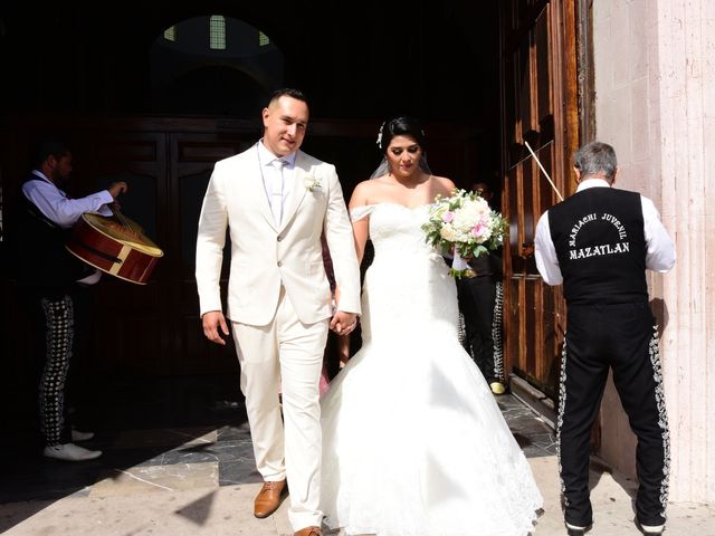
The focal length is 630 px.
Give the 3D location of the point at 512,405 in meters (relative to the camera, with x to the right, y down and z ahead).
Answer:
(1.42, 1.26, 5.74)

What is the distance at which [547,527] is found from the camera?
10.8ft

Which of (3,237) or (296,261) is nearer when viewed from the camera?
(296,261)

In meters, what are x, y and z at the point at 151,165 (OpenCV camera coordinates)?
(-2.47, -1.22, 7.52)

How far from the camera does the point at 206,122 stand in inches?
296

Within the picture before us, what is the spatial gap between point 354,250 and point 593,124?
1.93 metres

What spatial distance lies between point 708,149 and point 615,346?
1.34 meters

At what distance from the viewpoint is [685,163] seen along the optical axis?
3506mm

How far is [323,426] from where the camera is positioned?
3619mm

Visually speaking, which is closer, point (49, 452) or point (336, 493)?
point (336, 493)

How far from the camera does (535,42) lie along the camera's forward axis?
16.5 ft

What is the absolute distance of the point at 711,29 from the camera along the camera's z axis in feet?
11.5

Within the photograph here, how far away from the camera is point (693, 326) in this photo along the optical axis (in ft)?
11.6

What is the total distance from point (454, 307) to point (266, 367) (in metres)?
1.24

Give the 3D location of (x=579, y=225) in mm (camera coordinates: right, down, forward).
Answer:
(1086, -211, 3072)

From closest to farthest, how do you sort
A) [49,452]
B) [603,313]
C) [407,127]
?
[603,313]
[407,127]
[49,452]

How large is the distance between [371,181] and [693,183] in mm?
1862

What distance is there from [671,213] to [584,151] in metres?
0.73

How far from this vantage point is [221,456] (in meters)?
4.60

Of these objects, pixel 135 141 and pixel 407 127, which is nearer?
pixel 407 127

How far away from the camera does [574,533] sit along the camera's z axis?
316 cm

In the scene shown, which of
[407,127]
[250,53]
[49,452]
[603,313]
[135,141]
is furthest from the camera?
[250,53]

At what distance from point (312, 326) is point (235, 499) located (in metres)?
1.24
